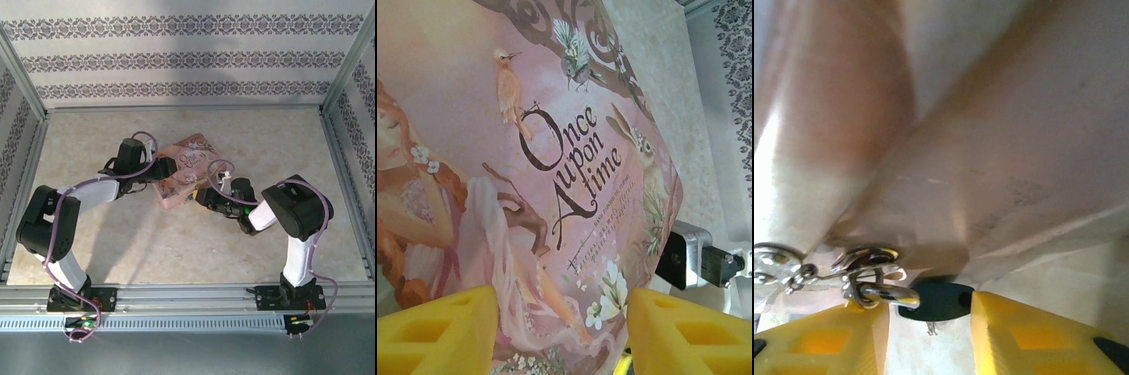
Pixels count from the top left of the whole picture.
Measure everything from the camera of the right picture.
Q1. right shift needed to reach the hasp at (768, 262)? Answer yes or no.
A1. no

